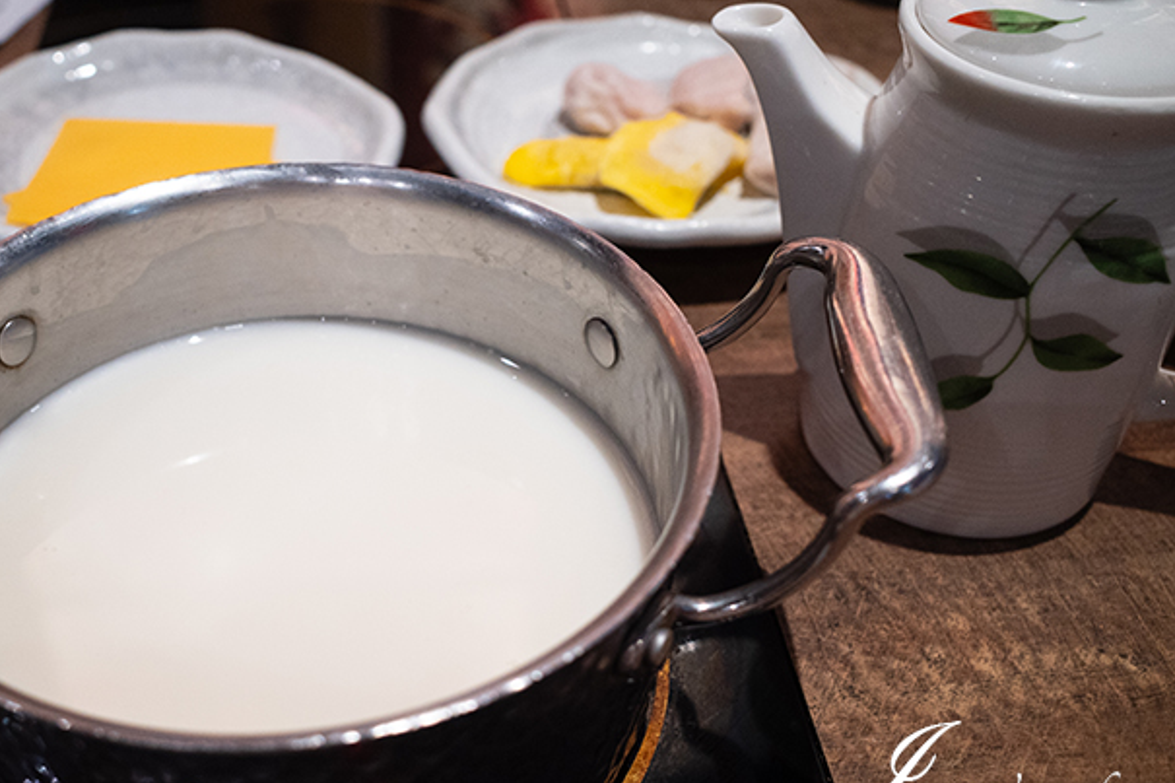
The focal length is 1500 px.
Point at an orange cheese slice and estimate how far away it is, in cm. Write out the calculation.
Position in the image: (131, 160)
Edges: (4, 197), (272, 129)
Size in the image = sqrt((272 - 4)^2 + (197 - 129)^2) = 276 px
Actual size ≈ 9.7 cm
Distance from the camera = focal length * actual size / size in the image = 1500 * 9.7 / 276 = 52.7 cm
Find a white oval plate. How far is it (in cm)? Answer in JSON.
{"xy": [142, 90], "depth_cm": 58.1}
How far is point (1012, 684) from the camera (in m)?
0.356
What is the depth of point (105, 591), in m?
0.341
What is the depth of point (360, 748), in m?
0.252
